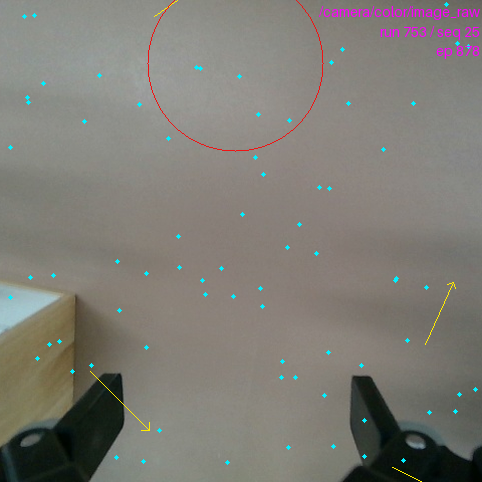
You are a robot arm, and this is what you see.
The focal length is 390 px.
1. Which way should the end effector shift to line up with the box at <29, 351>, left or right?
left
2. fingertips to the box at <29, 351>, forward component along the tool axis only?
11.7 inches
